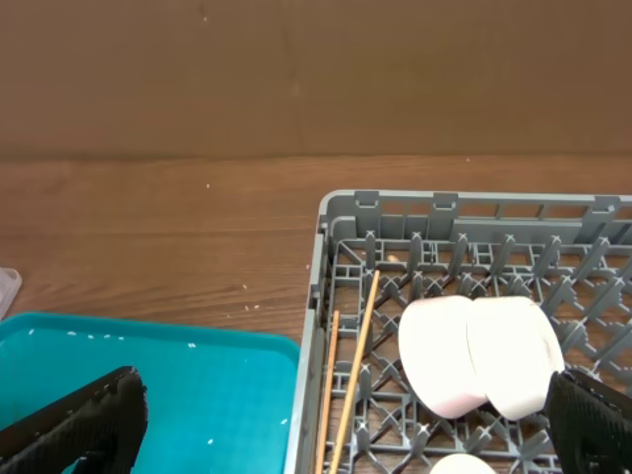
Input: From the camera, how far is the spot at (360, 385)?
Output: approx. 0.448 m
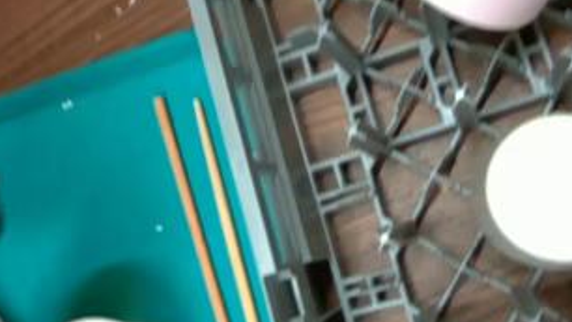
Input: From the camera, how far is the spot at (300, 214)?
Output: approx. 0.336 m
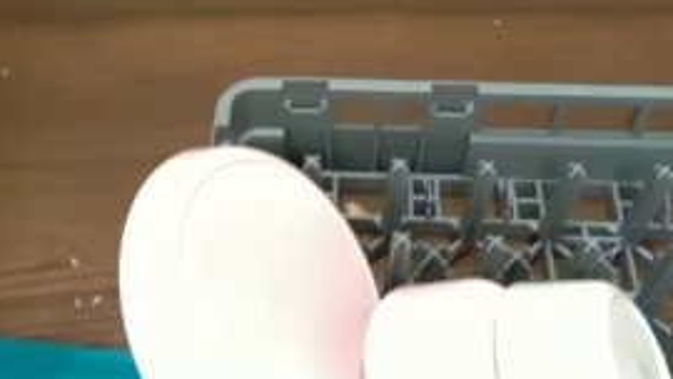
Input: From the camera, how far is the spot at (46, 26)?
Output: approx. 0.700 m
